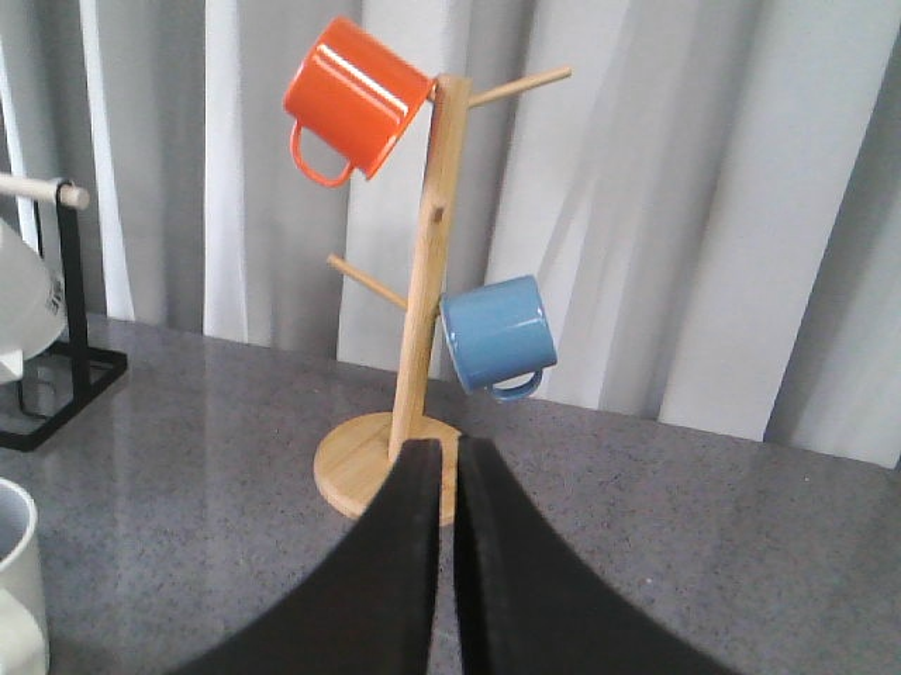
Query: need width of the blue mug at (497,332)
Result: 6.8cm.
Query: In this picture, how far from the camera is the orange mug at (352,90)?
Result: 40.6cm.
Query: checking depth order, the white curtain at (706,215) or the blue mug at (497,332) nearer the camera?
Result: The blue mug.
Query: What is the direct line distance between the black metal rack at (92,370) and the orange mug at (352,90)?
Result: 35.8cm.
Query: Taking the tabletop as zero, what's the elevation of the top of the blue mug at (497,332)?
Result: 16.2cm.
